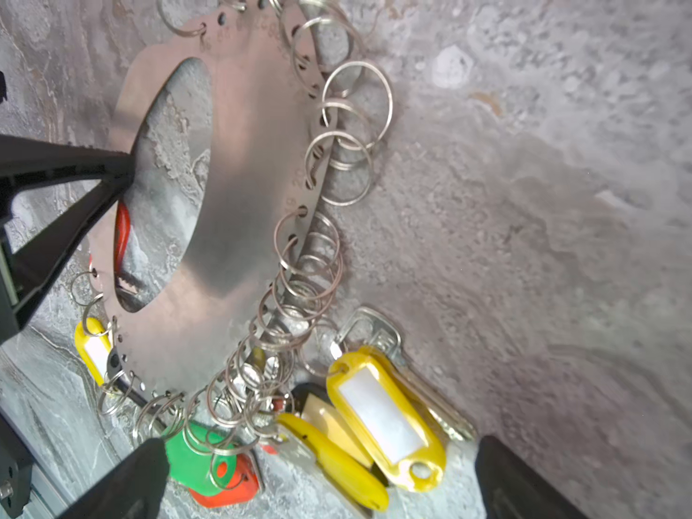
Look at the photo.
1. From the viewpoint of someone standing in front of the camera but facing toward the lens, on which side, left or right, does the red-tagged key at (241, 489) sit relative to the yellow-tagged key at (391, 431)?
right
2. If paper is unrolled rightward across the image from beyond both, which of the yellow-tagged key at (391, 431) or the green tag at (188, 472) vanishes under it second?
the yellow-tagged key
